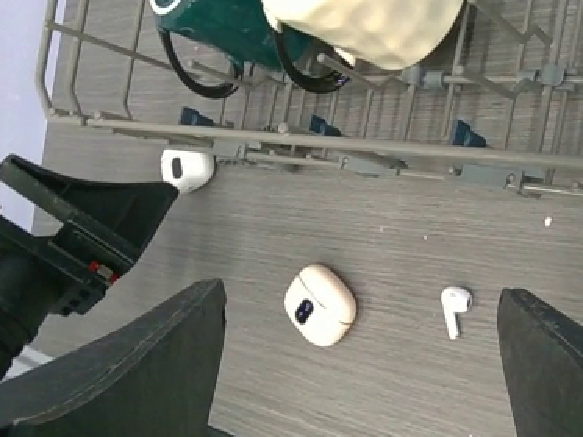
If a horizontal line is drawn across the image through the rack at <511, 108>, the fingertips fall below it.
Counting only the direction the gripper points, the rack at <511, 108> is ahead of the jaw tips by 20.6 cm.
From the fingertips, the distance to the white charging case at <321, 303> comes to 25.9 cm.
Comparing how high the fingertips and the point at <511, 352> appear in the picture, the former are higher.
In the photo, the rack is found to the right of the gripper.
